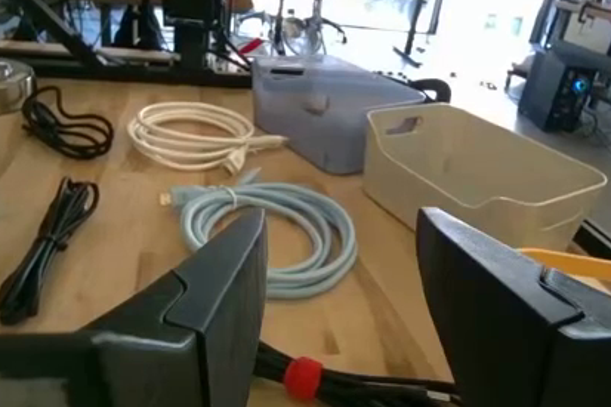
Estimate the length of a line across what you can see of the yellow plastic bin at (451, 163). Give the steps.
Actual span ≈ 20.1 cm
Edge pixels: (366, 155), (596, 196)
Span in pixels = √((596 - 366)² + (196 - 155)²) = 234 px
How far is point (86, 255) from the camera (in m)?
0.355
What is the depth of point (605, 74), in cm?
320.4
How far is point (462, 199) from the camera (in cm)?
51.0
